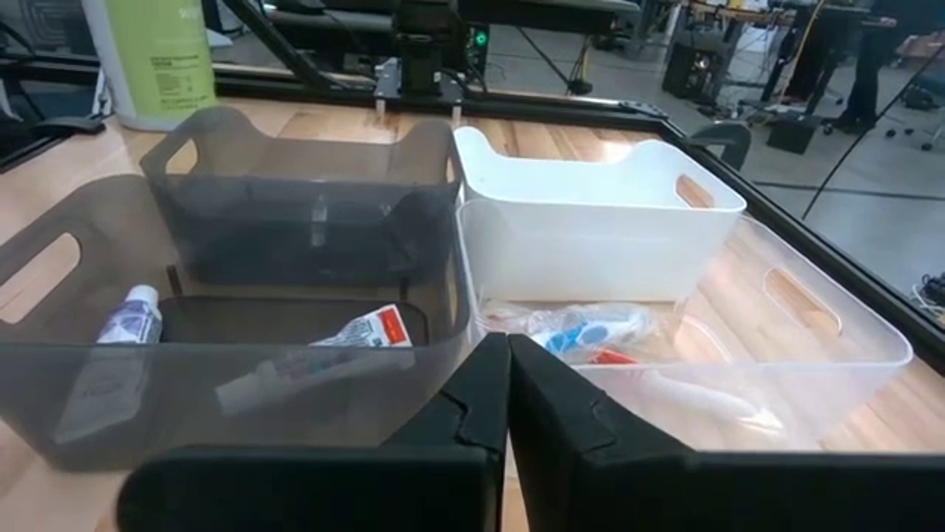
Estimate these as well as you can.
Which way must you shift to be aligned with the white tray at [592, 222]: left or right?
right
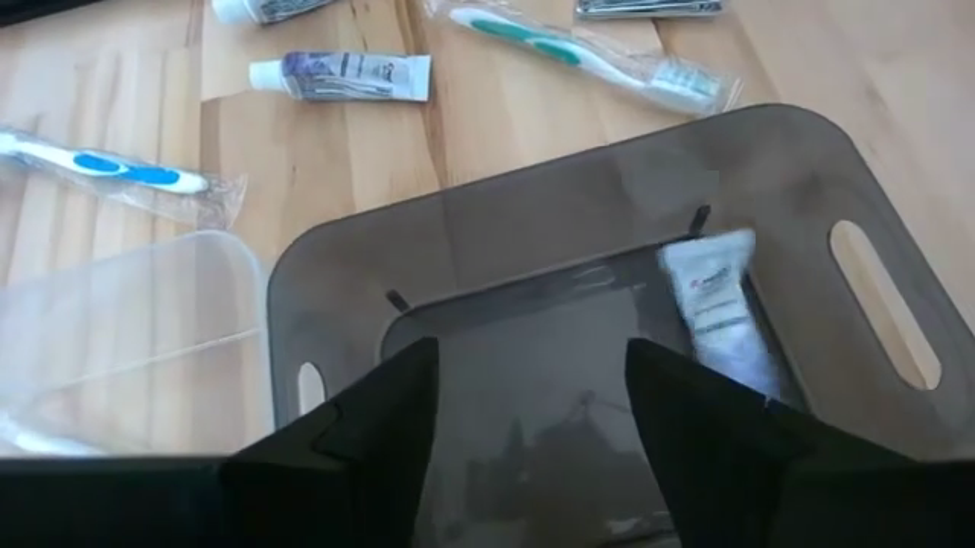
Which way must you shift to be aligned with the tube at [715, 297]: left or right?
right
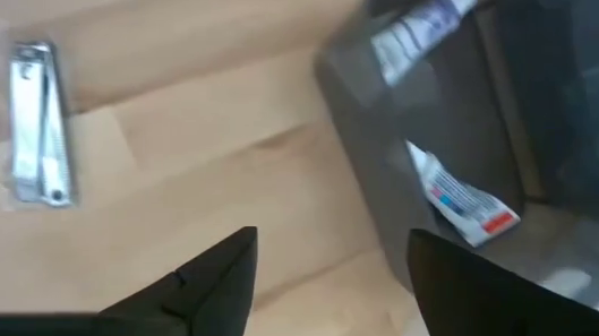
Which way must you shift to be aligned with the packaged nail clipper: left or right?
left
